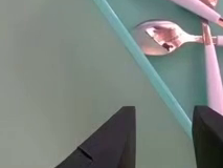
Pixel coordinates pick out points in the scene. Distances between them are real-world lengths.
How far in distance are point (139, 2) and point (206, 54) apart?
6.9 cm

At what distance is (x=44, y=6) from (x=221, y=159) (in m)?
0.23

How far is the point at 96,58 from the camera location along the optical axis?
274 mm

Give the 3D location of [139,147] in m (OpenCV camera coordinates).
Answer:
(0.022, 0.048, 0.264)

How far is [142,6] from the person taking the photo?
0.912 feet

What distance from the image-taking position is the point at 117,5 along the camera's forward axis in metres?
0.28

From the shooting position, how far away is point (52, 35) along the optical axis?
0.28m

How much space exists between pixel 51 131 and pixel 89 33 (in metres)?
0.08

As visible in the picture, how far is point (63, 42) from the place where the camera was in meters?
0.28

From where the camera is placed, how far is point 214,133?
8.4 centimetres

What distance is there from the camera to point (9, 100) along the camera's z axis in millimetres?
272

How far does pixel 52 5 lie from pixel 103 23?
1.71 inches

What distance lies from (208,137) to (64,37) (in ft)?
0.68

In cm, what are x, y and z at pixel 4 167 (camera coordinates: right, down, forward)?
(-7.9, 6.1, 26.4)

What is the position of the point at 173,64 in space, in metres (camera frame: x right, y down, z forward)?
(0.049, -0.016, 0.270)

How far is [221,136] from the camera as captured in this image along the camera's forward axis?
82 mm

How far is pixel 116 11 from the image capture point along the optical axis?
0.914 ft

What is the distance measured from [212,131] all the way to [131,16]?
7.98 inches
